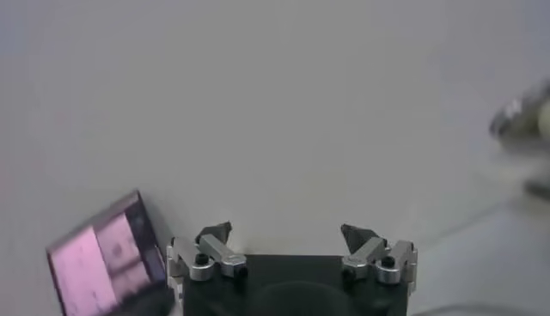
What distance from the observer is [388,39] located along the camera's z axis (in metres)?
0.585

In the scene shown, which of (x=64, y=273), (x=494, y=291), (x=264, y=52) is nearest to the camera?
(x=494, y=291)

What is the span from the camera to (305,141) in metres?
0.641

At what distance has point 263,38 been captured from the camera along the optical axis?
64.2cm

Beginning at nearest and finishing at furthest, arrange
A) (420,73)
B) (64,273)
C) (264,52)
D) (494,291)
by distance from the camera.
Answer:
(494,291)
(420,73)
(264,52)
(64,273)

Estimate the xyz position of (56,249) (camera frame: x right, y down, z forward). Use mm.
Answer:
(-613, 251, 778)

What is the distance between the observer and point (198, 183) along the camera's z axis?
706 millimetres

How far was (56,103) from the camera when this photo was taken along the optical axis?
77.8 cm

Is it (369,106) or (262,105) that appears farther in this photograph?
(262,105)

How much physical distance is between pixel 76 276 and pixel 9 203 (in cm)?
33.3

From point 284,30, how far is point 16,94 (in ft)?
2.603

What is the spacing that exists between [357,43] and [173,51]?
1.437 feet

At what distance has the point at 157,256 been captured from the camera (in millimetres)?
682

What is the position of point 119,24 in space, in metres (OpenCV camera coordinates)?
(-0.401, -0.345, 0.718)

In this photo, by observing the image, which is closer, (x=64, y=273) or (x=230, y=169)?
(x=230, y=169)

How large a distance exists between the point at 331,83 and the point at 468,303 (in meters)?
0.462

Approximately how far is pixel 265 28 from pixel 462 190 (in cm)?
54.8

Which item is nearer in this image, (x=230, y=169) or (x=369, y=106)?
(x=369, y=106)

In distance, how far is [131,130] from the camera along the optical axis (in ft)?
2.412

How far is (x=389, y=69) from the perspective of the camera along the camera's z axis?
0.590m

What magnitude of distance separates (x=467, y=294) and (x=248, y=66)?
1.966 feet

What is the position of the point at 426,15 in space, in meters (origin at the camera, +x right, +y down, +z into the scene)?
(0.304, -0.289, 0.565)

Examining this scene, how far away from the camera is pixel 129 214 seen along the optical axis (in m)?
0.716
